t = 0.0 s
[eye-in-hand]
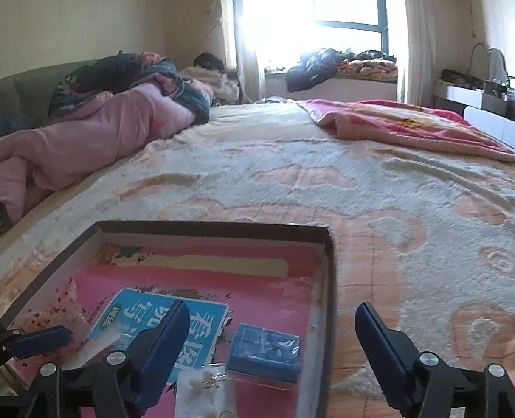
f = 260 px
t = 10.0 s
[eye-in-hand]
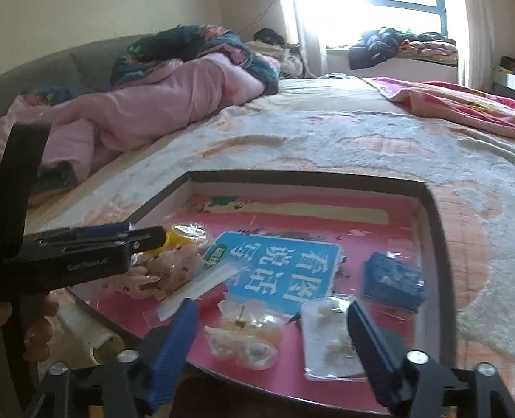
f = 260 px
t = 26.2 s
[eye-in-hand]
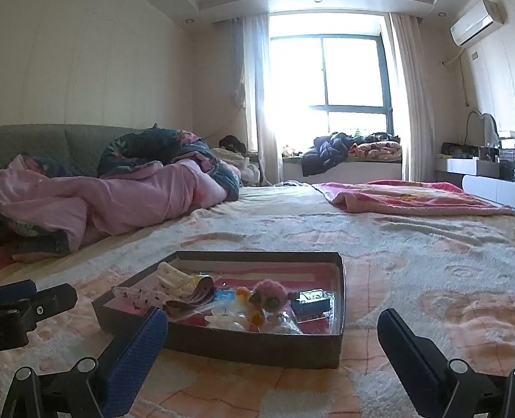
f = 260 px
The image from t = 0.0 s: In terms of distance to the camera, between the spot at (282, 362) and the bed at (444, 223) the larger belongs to the bed at (444, 223).
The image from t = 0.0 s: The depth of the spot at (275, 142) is 65.2 cm.
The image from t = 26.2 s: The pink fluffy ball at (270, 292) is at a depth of 27.0 cm.
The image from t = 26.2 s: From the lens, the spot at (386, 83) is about 306.1 cm away.
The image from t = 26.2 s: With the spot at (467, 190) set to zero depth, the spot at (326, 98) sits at 151.5 cm.
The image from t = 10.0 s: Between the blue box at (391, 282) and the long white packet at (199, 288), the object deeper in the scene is the long white packet.
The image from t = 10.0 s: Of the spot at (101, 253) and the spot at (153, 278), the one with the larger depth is the spot at (153, 278).
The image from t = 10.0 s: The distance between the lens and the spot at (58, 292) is 22.9 cm.
